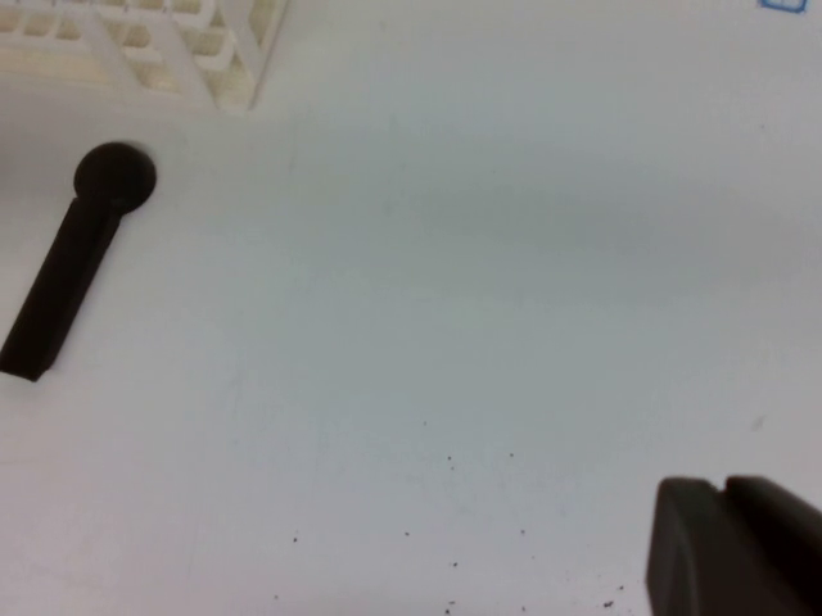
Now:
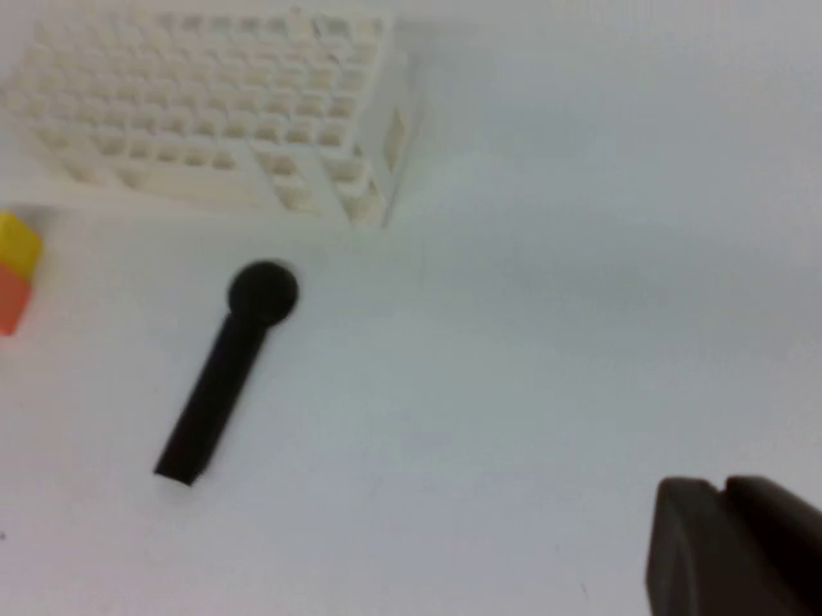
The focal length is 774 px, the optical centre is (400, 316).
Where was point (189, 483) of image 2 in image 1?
[33, 379]
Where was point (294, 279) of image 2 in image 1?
[151, 162]
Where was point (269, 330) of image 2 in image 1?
[123, 218]
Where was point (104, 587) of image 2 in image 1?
out of view
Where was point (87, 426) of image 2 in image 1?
out of view
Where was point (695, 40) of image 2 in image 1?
out of view
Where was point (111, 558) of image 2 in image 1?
out of view
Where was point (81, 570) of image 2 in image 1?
out of view
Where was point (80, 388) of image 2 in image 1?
out of view
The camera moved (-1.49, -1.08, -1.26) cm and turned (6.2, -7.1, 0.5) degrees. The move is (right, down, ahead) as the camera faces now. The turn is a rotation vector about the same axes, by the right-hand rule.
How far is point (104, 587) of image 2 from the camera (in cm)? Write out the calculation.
Match in image 1: out of view, so can't triangulate
Depth ~ 32.6 cm
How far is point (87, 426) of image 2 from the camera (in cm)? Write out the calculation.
Match in image 1: out of view, so can't triangulate
Depth ~ 36.2 cm
